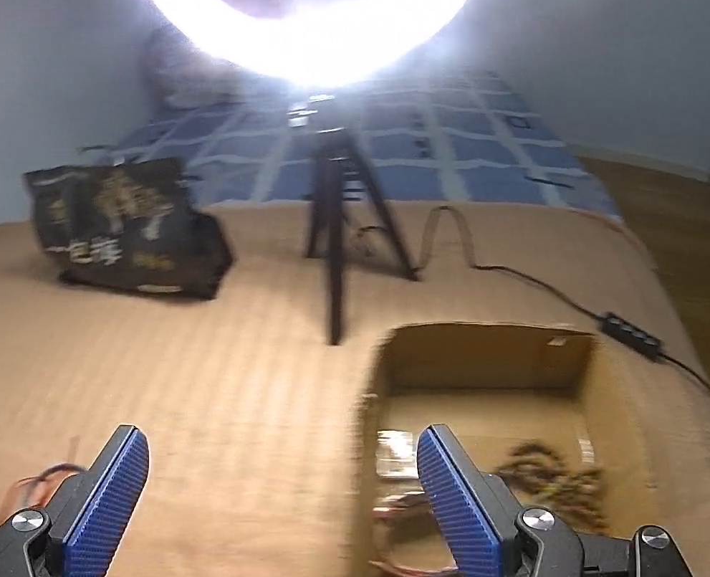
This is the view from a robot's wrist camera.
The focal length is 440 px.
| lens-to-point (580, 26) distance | 48.6 inches |
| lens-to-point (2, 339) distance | 14.9 inches |
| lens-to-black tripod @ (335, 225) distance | 14.0 inches |
